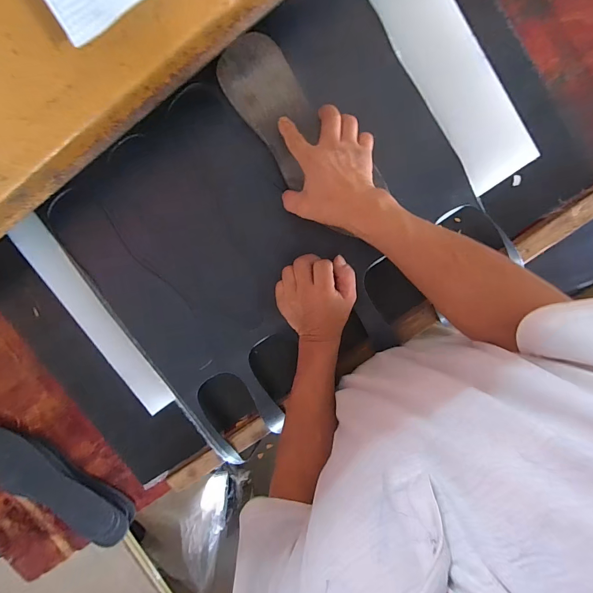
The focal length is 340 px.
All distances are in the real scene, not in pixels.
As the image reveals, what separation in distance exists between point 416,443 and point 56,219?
556mm

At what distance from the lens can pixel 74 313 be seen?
50.9 centimetres

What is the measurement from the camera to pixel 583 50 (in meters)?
0.493

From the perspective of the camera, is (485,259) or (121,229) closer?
(485,259)

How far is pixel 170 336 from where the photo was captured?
0.520 m

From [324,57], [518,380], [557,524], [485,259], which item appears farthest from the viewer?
[324,57]

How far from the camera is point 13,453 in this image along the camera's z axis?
1.887 ft

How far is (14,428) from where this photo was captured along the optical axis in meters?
0.564

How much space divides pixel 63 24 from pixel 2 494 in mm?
744

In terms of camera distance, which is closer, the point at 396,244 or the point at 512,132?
the point at 396,244

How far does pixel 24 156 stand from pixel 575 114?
75.1cm

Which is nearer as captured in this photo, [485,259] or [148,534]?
[485,259]

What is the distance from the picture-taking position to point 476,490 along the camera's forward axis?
21.3cm

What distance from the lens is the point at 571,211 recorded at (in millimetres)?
499

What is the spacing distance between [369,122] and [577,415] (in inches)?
16.50

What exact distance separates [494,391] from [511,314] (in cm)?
8.7

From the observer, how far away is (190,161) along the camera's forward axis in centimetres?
47.7

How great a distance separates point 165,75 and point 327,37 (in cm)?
21.7

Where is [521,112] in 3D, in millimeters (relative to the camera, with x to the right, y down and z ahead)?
(315, -258, 487)

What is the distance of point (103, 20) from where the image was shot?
298 millimetres

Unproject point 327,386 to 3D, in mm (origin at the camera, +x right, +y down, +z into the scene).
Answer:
(42, 123, 459)

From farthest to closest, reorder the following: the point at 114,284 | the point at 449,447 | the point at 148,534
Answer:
the point at 148,534 > the point at 114,284 > the point at 449,447

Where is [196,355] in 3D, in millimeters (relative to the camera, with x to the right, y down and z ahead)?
(-159, 94, 524)
